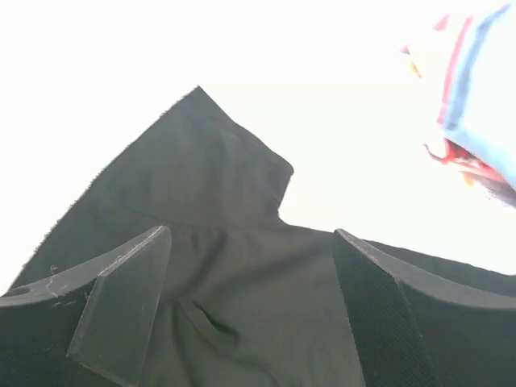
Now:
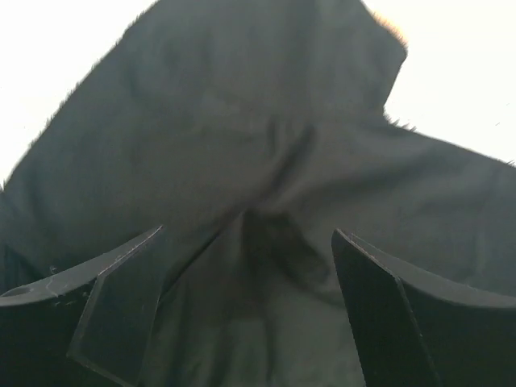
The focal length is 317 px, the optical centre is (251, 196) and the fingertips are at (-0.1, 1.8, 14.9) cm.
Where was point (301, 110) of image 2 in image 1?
[216, 222]
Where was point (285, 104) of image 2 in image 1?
[204, 218]
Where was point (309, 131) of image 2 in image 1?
[222, 236]
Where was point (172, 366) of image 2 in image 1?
out of view
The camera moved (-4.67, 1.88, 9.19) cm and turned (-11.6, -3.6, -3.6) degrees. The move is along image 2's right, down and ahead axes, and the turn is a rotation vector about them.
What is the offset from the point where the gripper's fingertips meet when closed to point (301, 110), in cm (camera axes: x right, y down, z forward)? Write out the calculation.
Match in image 1: (216, 222)
Lens distortion: small
Without the rotation = (216, 222) rotated by (11.6, 3.6, 3.6) degrees = (236, 156)
Disparity in x = 236 − 301 = -65 px
Pixels from centre = 236 − 251 = -15 px
Depth = (focal length × move right − pixels from centre × move ahead) / disparity = (317 × (-4.67) − (-15) × 9.19) / (-65) = (-1480.39 − (-137.85)) / (-65) = -1342.54 / (-65) = 20.7 cm
Right of the camera = (x − centre x) × depth / focal length = (301 − 251) × 20.7 / 317 = 3.3 cm
Down from the camera = (y − centre y) × depth / focal length = (110 − 196) × 20.7 / 317 = -5.6 cm
From the fingertips = (right, down, depth) − fingertips = (3.3, -5.6, 20.7) − (-0.1, 1.8, 14.9) = (3.4, -7.4, 5.8) cm
Would the fingertips close on that exact spot? no
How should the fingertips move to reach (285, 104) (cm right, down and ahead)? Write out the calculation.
Match in image 1: (204, 218)
Lens distortion: small
Without the rotation = (204, 218) rotated by (11.6, 3.6, 3.6) degrees = (225, 151)
Disparity in x = 225 − 285 = -60 px
Pixels from centre = 225 − 251 = -26 px
Depth = (focal length × move right − pixels from centre × move ahead) / disparity = (317 × (-4.67) − (-26) × 9.19) / (-60) = (-1480.39 − (-238.94)) / (-60) = -1241.45 / (-60) = 20.7 cm
Right of the camera = (x − centre x) × depth / focal length = (285 − 251) × 20.7 / 317 = 2.2 cm
Down from the camera = (y − centre y) × depth / focal length = (104 − 196) × 20.7 / 317 = -6.0 cm
From the fingertips = (right, down, depth) − fingertips = (2.2, -6.0, 20.7) − (-0.1, 1.8, 14.9) = (2.3, -7.8, 5.8) cm
Would the fingertips close on that exact spot? no
